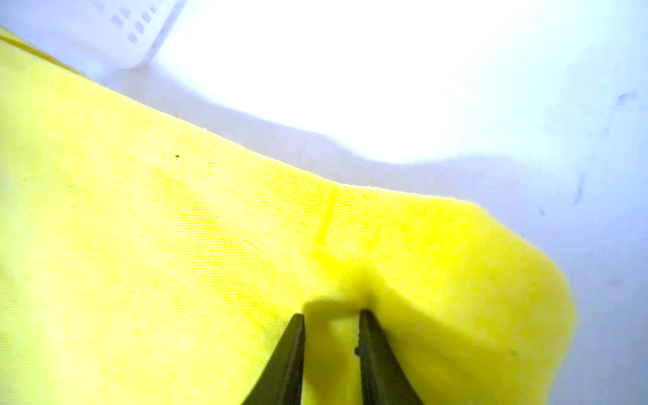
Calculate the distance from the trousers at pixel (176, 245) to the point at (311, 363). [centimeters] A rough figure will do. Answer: 8 centimeters
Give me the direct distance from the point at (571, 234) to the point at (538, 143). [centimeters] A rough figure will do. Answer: 4 centimeters
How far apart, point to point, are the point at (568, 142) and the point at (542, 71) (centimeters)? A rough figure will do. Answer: 4 centimeters
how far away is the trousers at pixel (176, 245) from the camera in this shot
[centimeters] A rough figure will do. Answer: 10 centimeters
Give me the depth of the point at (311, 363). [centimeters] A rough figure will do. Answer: 10 centimeters
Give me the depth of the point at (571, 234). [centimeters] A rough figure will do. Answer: 10 centimeters
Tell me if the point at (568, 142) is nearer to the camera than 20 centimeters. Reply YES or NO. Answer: YES
